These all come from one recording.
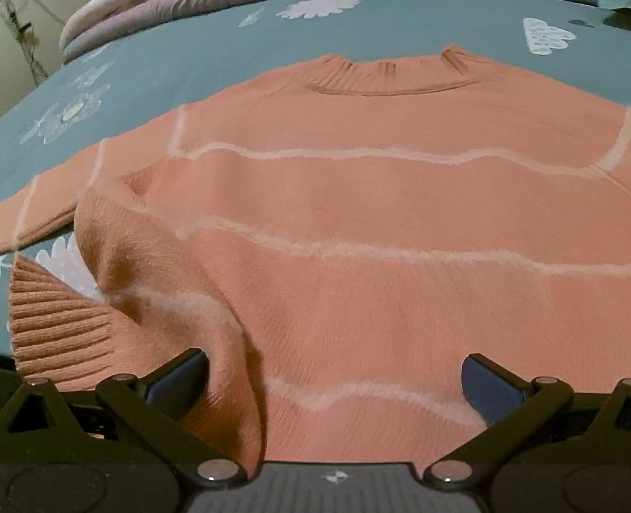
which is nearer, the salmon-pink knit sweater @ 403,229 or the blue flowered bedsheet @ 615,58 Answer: the salmon-pink knit sweater
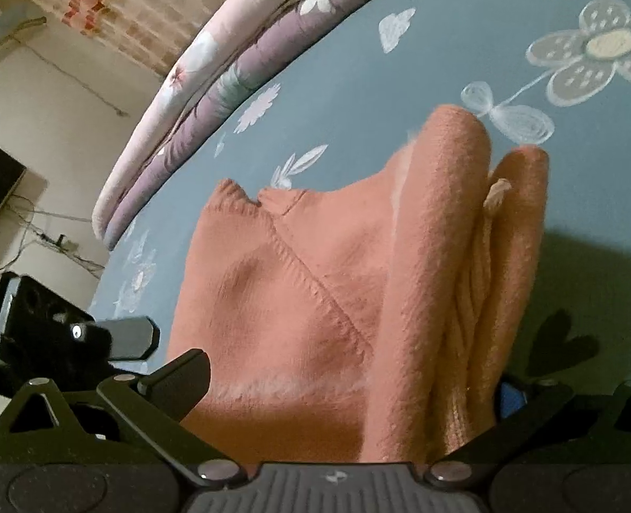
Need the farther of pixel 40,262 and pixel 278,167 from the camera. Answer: pixel 40,262
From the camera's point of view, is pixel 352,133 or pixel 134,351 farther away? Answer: pixel 352,133
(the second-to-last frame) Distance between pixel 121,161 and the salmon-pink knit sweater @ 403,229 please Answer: 31.2 cm
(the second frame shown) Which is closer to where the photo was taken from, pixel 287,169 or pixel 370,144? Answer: pixel 370,144
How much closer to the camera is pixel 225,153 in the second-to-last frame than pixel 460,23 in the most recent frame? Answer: 7.1 cm
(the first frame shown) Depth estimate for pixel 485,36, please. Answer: 39.0 cm
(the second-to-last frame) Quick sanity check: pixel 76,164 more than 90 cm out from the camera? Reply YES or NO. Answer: NO
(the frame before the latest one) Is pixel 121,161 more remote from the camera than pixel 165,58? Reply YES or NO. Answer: NO
